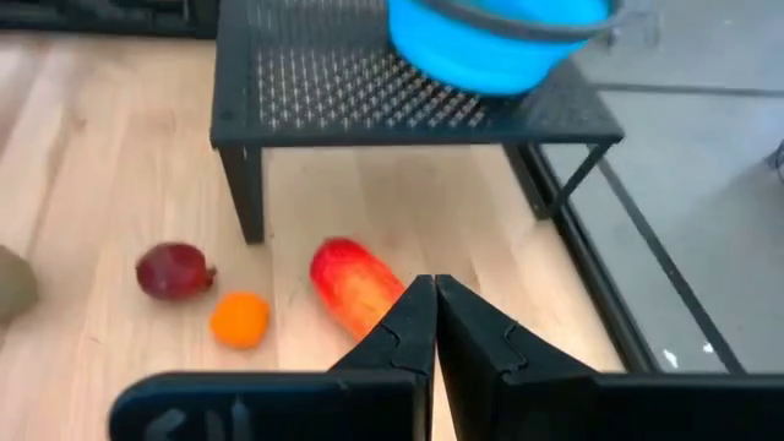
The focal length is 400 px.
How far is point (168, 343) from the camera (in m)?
0.299
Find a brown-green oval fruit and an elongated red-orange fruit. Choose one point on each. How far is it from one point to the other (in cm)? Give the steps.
Brown-green oval fruit: at (17, 277), depth ≈ 27.7 cm
Elongated red-orange fruit: at (358, 286), depth ≈ 30.0 cm
Difference across the image ≈ 24.0 cm
Depth difference = 30.0 - 27.7 = 2.3 cm
Straight-line distance = √(difference across the image² + depth difference²) = √(24.0² + 2.3²) = 24.1 cm
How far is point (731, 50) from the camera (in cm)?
284.4
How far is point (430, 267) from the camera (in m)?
0.380
